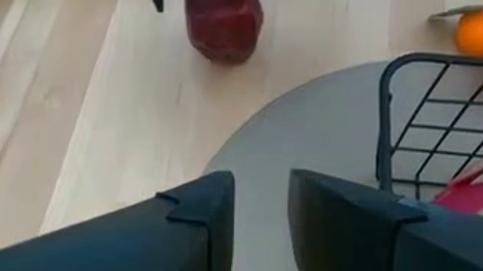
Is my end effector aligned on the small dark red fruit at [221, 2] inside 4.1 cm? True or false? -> true
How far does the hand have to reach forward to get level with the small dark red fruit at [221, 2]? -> 0.245 m
